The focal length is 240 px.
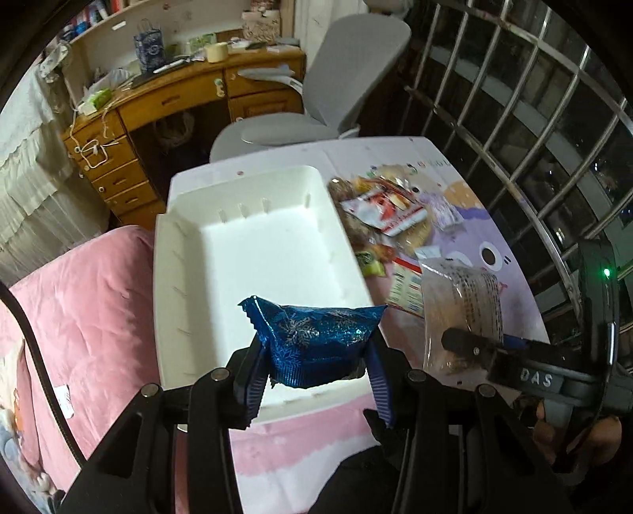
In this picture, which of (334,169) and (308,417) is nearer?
(308,417)

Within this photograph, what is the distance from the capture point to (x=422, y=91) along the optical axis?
60.0 centimetres

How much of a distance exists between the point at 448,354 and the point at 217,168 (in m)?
0.512

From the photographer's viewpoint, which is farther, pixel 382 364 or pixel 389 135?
pixel 389 135

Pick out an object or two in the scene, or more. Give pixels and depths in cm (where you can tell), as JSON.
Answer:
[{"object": "blue foil snack packet", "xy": [316, 339], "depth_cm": 9.3}, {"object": "empty white tray", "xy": [260, 260], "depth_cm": 36.6}, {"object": "pink cushion", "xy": [79, 316]}, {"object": "clear bag", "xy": [459, 308]}, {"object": "grey chair", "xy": [336, 91], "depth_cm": 59.3}, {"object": "wooden desk", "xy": [177, 103], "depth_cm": 73.0}]

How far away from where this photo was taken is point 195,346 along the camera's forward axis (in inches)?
11.77

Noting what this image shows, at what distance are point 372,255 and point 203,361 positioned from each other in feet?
0.948

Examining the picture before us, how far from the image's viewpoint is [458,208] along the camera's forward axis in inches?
17.73

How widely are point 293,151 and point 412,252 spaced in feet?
1.077

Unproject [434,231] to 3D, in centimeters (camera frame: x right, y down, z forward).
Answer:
(22.3, -6.8, 41.5)

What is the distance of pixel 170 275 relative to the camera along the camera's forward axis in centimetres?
29.6

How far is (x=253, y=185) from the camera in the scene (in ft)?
1.138

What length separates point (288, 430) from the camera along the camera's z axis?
26.4 centimetres

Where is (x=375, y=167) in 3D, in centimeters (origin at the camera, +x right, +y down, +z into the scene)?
(12.8, -21.7, 48.1)

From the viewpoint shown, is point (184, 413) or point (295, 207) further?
point (295, 207)

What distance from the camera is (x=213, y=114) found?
3.724 feet

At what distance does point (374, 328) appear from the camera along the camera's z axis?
0.335ft

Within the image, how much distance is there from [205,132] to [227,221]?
1.235 m
